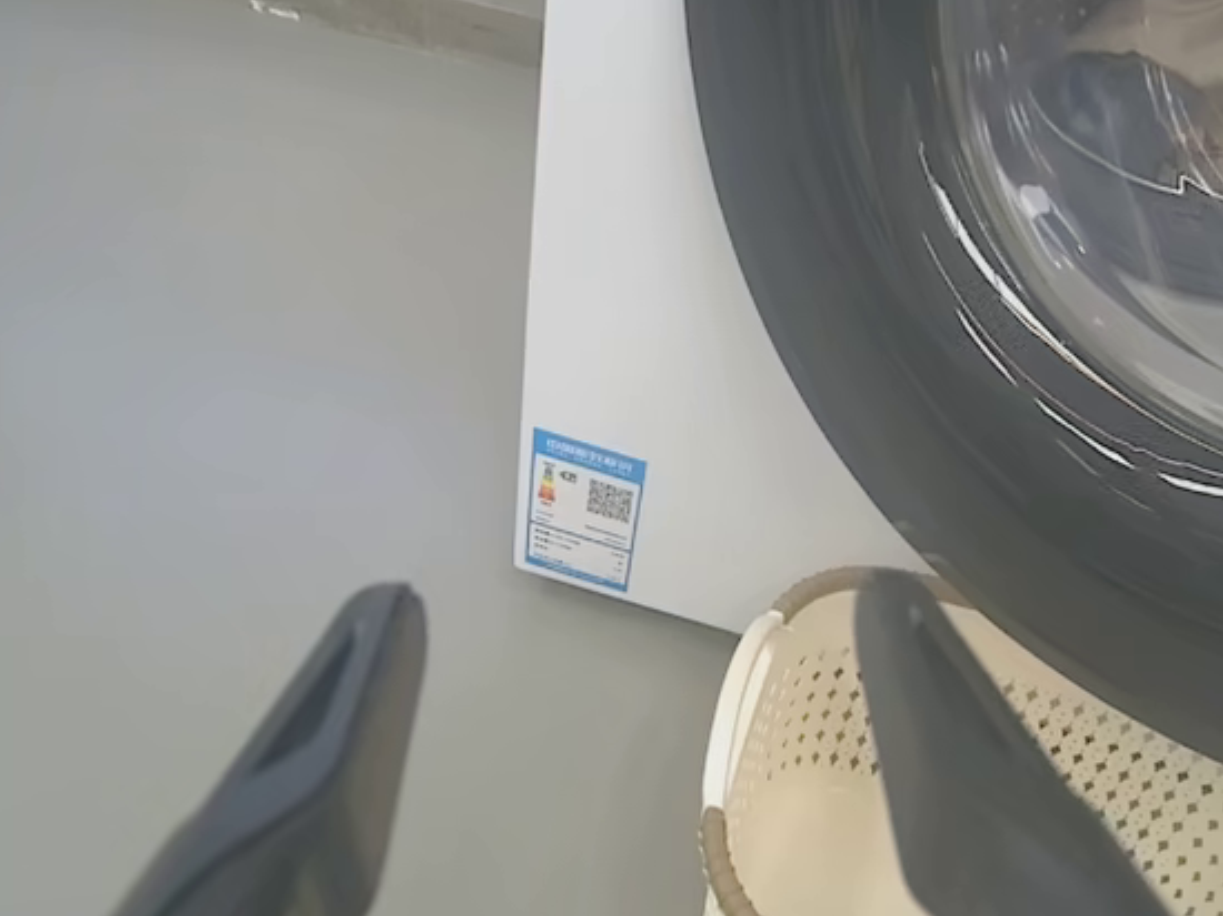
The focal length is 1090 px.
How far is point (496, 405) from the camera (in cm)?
78.7
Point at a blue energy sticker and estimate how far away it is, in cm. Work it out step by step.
Position in the image: (588, 481)
Edges: (529, 502), (637, 520)
Size in pixels = sqrt((637 - 529)**2 + (520 - 502)**2) = 109 px
Actual size ~ 6.2 cm
Distance from the camera = focal length * actual size / size in pixels = 1090 * 6.2 / 109 = 62.0 cm
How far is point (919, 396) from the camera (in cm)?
45.5
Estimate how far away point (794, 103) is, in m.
0.41
